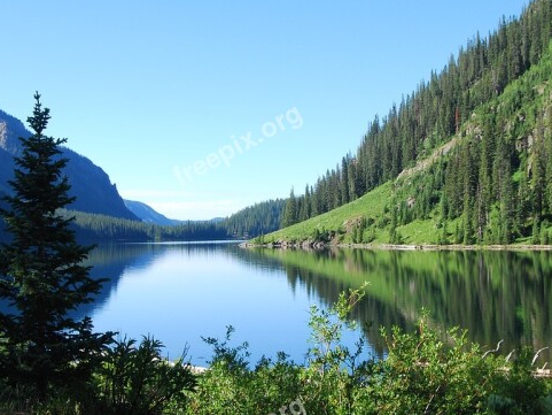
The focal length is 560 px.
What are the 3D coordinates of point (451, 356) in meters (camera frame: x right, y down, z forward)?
(4.07, 3.45, 13.29)

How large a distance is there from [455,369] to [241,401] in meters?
5.03

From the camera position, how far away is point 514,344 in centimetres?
4219

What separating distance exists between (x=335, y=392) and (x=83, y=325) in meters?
8.31

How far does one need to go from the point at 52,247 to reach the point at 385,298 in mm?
54799

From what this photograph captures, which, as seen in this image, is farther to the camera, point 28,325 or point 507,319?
point 507,319

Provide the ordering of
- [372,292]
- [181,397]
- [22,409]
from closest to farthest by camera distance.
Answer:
[181,397] < [22,409] < [372,292]

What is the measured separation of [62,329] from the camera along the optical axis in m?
18.3

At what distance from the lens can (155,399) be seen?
10.5 m

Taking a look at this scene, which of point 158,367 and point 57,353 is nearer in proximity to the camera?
point 158,367

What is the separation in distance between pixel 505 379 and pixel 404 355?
6742 mm

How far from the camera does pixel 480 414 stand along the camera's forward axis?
13491mm

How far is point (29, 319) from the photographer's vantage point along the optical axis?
1725 centimetres

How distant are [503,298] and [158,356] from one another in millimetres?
59496

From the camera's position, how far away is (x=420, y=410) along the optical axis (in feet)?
43.1

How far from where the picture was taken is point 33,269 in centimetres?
1694

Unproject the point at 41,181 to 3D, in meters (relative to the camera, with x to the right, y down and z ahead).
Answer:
(-7.28, -0.83, 17.43)

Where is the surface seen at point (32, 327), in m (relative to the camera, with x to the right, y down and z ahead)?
(-7.44, 3.64, 17.31)

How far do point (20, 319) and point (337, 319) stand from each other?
1012cm

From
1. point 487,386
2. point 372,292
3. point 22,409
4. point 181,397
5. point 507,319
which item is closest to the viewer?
point 181,397

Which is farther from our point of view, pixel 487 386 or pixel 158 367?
pixel 487 386

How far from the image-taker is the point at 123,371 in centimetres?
1042

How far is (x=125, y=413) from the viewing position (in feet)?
33.4
